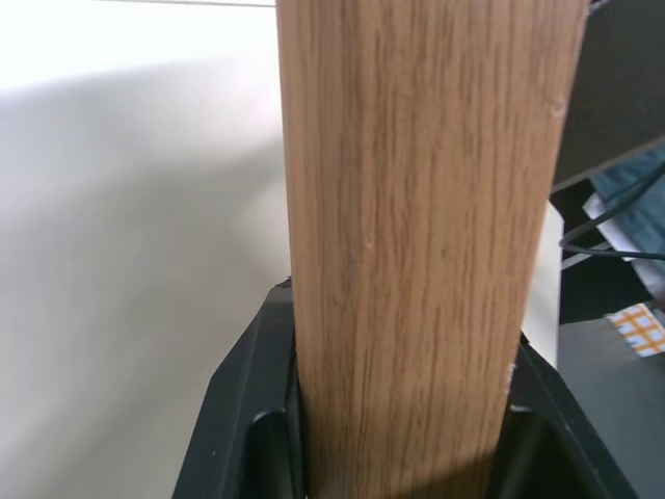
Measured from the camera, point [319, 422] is 61 millimetres away.
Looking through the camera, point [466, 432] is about 59 millimetres away.
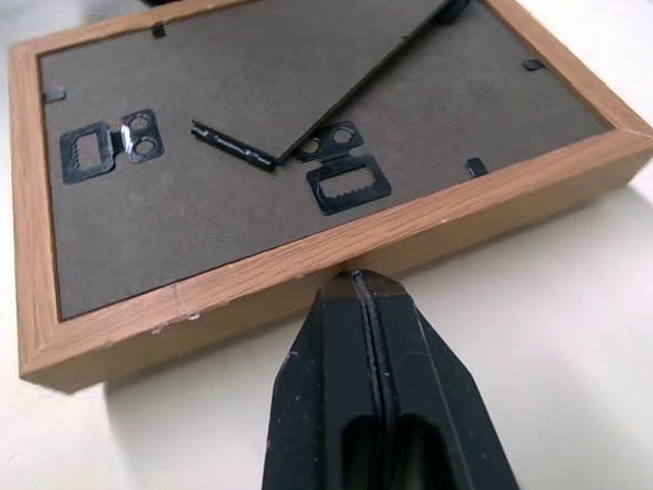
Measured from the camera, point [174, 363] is 120 millimetres away.
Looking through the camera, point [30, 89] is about 133 millimetres away.
